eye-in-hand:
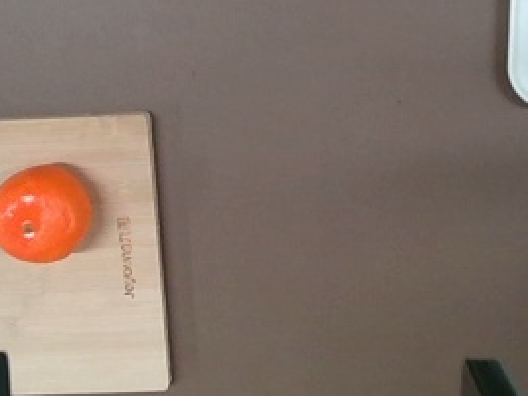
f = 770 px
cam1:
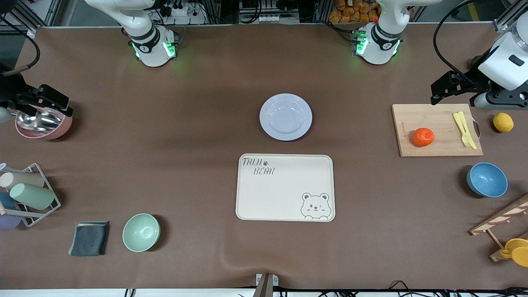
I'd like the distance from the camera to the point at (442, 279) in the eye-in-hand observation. Its depth is about 65.4 centimetres.
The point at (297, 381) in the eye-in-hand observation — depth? Roughly 68.2 centimetres from the viewpoint.
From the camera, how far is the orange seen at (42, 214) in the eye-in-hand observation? It's about 57.6 centimetres away.
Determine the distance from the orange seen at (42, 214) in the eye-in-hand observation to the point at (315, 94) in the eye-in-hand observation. I'd say 23.0 centimetres.
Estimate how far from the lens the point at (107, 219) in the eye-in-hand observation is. 63.5 centimetres.
